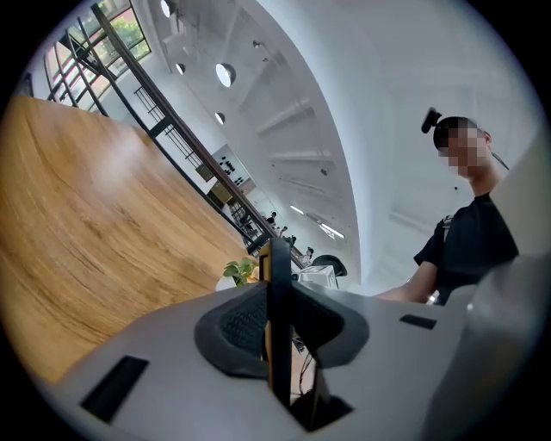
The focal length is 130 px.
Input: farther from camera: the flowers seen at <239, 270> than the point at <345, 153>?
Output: No.
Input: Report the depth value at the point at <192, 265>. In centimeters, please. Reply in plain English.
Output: The point at <192, 265> is at a depth of 29 cm.
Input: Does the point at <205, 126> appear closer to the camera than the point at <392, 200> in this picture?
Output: No.
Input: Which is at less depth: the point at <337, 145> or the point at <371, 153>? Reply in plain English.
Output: Of the point at <337, 145> and the point at <371, 153>, nearest the camera position is the point at <337, 145>.
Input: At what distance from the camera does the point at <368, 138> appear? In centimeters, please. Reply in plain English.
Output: The point at <368, 138> sits 134 cm from the camera.
